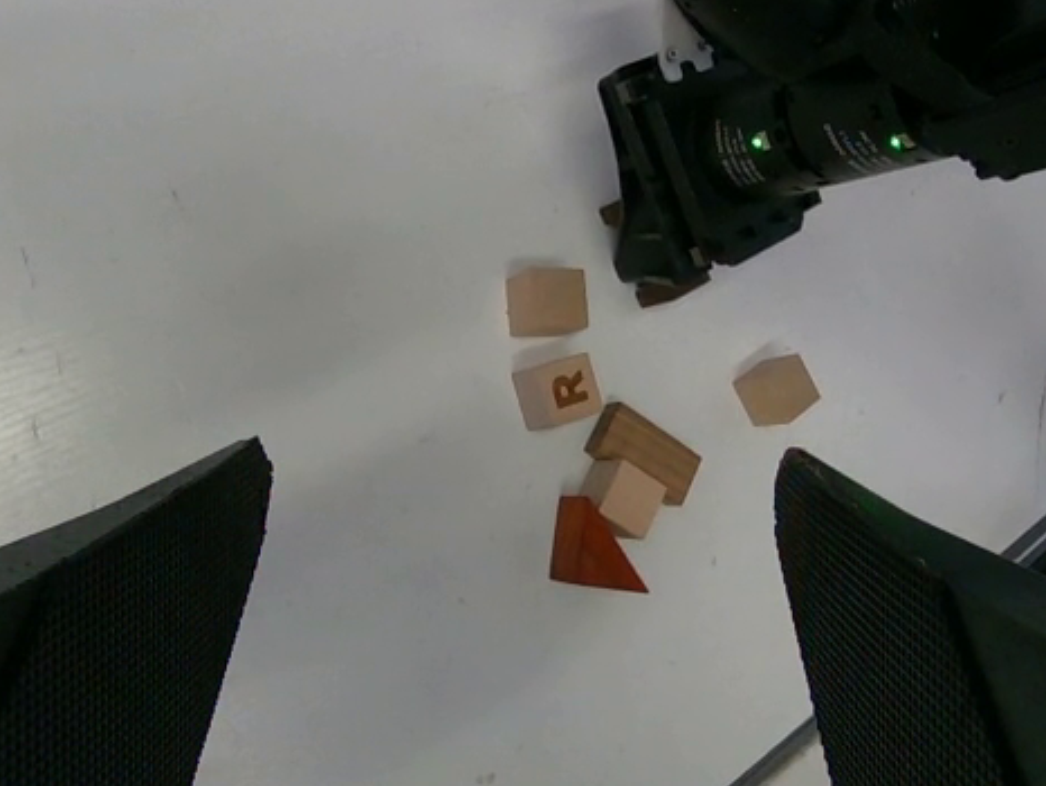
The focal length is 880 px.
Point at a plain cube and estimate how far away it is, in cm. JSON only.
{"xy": [546, 299], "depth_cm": 42.8}
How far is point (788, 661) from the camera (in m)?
0.499
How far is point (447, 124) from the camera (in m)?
0.446
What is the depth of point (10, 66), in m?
0.358
